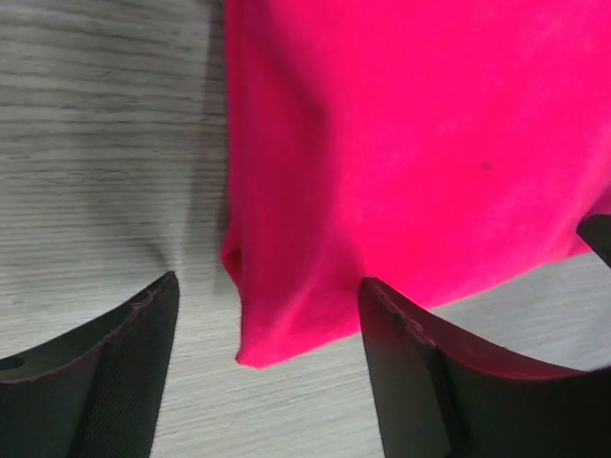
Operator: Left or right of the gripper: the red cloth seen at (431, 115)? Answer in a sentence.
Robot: From the hand's current position, the red cloth is to the right.
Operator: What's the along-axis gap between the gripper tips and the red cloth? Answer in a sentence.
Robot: In the pointing direction, the distance still to close between the jaws and the red cloth is 39 mm.
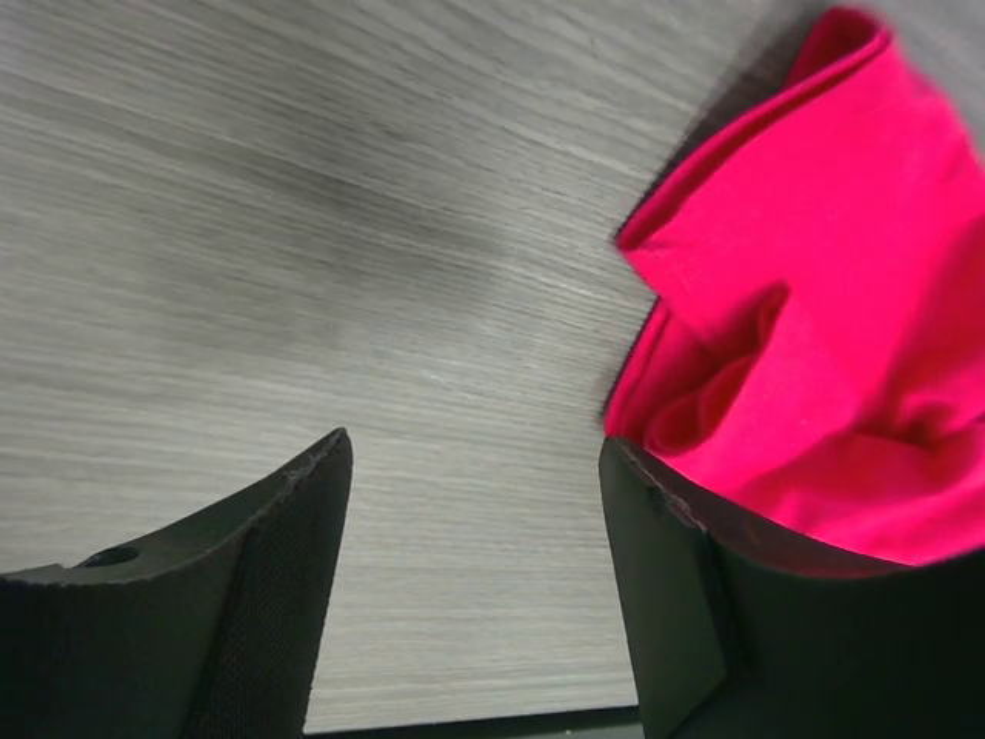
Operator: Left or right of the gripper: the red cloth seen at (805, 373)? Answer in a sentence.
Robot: From the hand's current position, the red cloth is to the right.
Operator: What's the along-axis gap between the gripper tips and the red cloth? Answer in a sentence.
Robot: In the pointing direction, the distance still to close between the jaws and the red cloth is 56 mm.
